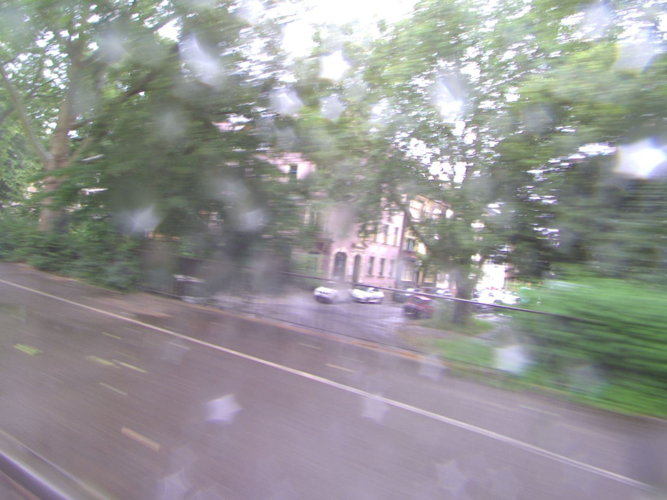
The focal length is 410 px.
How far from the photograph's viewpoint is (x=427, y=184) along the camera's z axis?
68.5 ft

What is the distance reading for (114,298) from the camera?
29.1 ft

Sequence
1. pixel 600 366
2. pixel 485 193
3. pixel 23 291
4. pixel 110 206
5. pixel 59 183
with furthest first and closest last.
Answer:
pixel 485 193
pixel 59 183
pixel 110 206
pixel 23 291
pixel 600 366

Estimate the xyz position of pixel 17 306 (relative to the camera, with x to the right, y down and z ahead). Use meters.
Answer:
(-5.55, 0.95, 6.87)

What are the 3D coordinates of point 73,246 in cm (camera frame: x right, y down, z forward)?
(-753, -9, 1147)

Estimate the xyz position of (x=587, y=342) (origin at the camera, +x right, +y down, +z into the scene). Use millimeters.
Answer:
(3318, 1174, 5571)

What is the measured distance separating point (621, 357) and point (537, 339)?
951 millimetres

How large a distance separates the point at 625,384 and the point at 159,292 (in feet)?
29.2

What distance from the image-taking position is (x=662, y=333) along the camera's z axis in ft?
16.7

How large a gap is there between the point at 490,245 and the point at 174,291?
10106 mm

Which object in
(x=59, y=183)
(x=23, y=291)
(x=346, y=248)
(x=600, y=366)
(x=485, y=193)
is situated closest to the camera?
(x=600, y=366)

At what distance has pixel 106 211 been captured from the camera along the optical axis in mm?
10502

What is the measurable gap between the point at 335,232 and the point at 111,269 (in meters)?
28.8

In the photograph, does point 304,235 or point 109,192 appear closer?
point 304,235

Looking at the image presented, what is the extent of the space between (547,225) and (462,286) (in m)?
11.3

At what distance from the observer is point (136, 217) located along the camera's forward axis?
9.92 meters

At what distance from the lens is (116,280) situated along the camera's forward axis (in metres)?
9.60

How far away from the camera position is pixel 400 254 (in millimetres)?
49444

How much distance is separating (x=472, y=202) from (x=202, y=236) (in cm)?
1225

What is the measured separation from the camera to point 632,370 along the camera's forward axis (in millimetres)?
5360

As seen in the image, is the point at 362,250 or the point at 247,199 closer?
the point at 247,199

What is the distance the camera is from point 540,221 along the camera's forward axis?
15048mm

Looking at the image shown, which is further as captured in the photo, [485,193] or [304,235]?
[485,193]
